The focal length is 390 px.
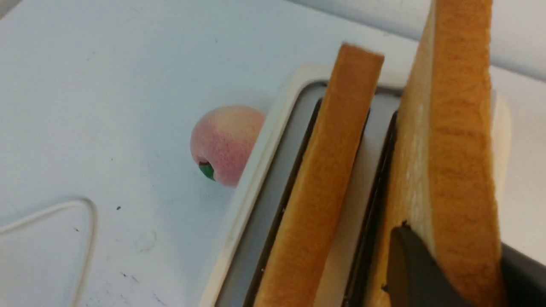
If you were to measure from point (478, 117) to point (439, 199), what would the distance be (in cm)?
2.4

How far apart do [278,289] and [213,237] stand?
0.253 m

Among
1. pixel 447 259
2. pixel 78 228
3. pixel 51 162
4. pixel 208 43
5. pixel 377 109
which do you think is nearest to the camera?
pixel 447 259

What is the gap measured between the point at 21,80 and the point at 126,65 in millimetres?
169

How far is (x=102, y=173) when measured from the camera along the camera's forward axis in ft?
1.491

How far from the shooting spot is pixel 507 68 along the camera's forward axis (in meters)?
0.414

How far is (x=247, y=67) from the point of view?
49.2 centimetres

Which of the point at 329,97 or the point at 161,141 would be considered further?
the point at 161,141

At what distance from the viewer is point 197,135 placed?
364 mm

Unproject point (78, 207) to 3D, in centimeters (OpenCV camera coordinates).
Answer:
(-22.8, 5.3, 43.8)

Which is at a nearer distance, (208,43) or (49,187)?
(49,187)

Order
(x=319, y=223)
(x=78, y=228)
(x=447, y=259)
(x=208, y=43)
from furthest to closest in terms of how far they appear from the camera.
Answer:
(x=208, y=43) > (x=78, y=228) > (x=319, y=223) > (x=447, y=259)

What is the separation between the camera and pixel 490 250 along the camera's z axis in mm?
86

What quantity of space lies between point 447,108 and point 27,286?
44.9cm

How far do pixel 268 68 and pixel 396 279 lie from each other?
421 millimetres

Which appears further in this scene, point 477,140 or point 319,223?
point 319,223

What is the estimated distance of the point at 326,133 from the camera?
149mm

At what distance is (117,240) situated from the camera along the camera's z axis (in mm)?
405

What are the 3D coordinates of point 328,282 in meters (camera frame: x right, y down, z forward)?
(0.021, 0.055, 0.175)

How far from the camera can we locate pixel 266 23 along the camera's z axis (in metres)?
0.526

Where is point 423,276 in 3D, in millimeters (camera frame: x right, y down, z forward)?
(31, 25, 84)

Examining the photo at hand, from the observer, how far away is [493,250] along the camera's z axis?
0.086 m

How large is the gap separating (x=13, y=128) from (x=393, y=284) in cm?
58.4
